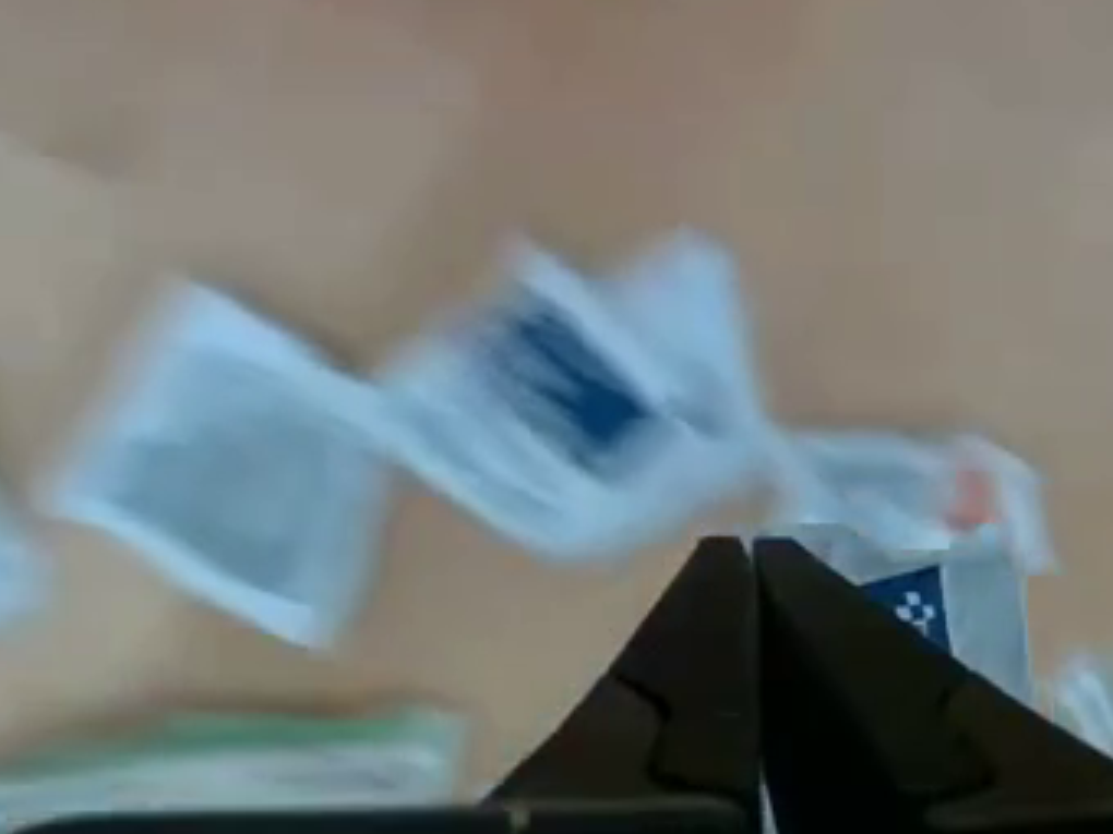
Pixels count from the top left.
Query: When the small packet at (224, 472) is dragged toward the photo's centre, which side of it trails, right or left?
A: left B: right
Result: A
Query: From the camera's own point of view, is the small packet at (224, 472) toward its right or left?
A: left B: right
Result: A
